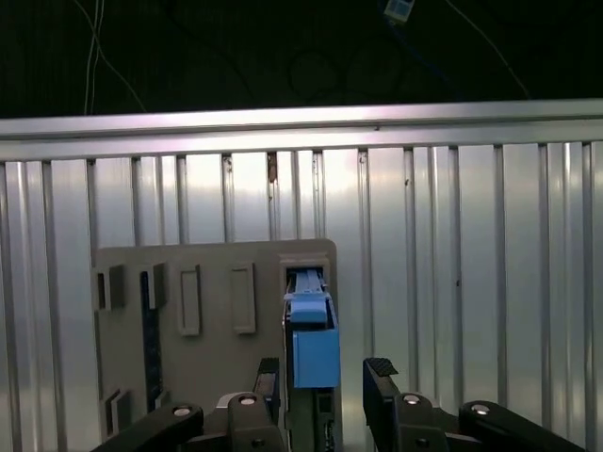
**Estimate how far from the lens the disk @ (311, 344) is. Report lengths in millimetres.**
170 millimeters.

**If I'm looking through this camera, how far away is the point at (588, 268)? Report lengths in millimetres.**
333 millimeters.

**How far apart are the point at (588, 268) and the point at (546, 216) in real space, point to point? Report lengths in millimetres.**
61 millimeters.

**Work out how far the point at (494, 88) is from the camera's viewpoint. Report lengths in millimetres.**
1112 millimeters.

